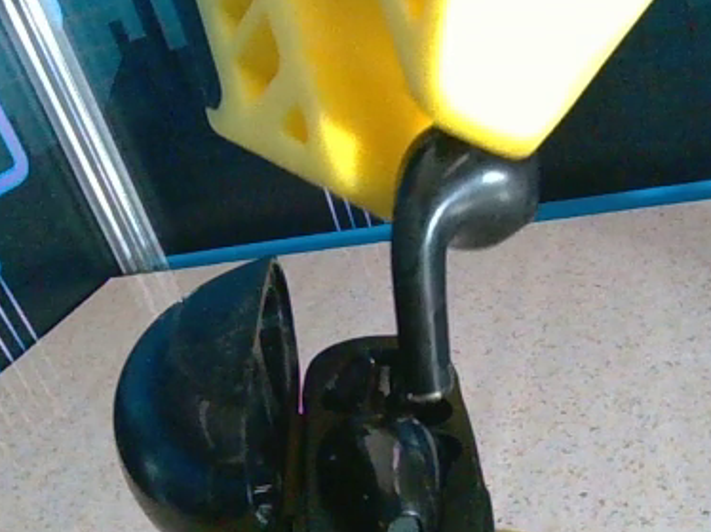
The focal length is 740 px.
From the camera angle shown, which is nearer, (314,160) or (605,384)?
(314,160)

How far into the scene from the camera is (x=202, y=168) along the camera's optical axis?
2.724ft

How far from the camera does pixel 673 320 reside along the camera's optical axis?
46.7 cm

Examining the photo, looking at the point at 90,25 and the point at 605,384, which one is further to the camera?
the point at 90,25

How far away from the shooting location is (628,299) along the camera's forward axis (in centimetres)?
50.6

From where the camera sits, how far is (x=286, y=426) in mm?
80

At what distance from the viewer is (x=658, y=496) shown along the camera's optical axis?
0.34m

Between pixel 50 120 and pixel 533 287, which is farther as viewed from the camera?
pixel 50 120

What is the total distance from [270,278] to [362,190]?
0.01 meters

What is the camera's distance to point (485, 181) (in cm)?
8.0

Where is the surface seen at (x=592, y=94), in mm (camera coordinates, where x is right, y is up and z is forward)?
(211, 153, 656)

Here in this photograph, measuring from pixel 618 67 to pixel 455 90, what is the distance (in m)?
0.62

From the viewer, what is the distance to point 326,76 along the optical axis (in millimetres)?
94

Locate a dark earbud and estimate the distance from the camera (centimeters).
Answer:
(436,261), 8.0 centimeters

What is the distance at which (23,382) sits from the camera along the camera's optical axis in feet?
2.22

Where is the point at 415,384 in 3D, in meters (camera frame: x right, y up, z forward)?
(0.007, -0.014, 0.084)

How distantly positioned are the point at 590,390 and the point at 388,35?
0.37 metres
